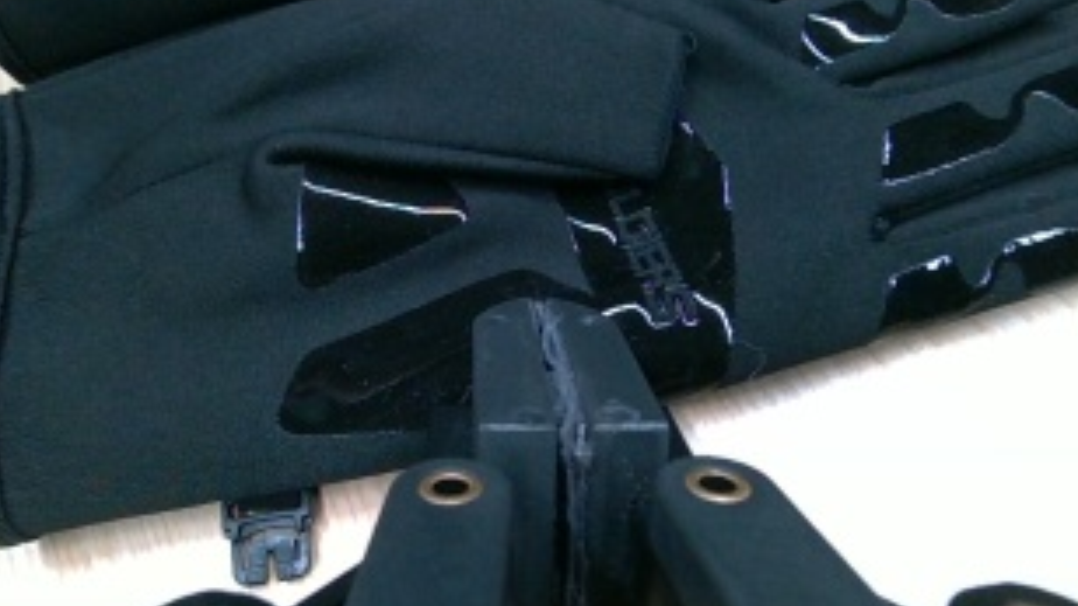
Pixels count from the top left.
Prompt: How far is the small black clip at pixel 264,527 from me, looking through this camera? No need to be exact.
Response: That's 107 millimetres.

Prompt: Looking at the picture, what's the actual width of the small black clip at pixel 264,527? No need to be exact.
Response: About 11 millimetres.

